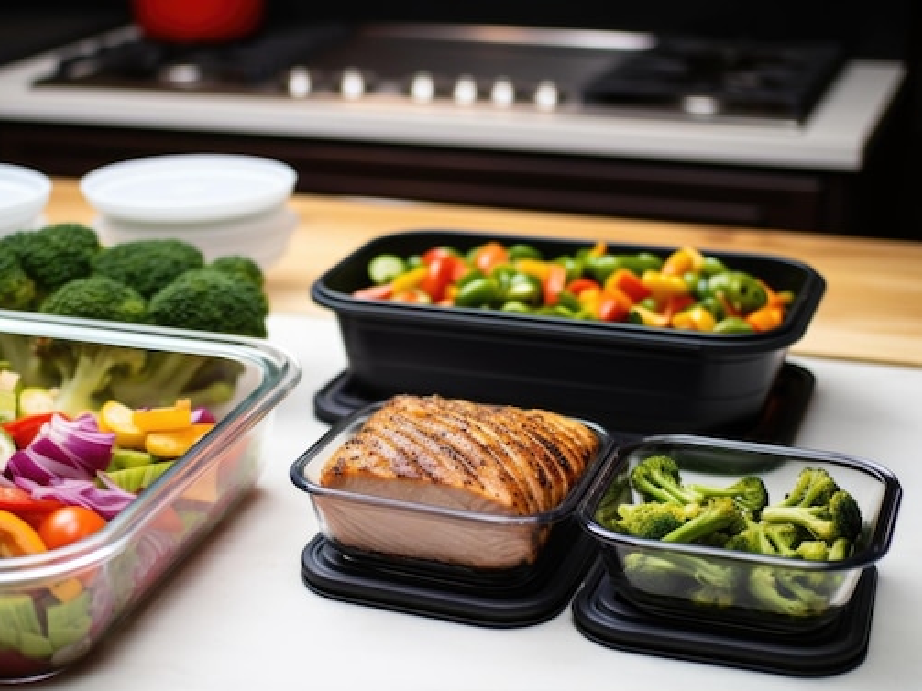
The real-world length of the black plastic lid at (x=757, y=429) comes to approximately twenty-one centimetres.
The real-world length of the black meal prep container at (x=565, y=349) comes to approximately twenty-one centimetres.
Taking depth into account, the black meal prep container at (x=565, y=349) and the black plastic lid at (x=757, y=429) are nine centimetres apart.
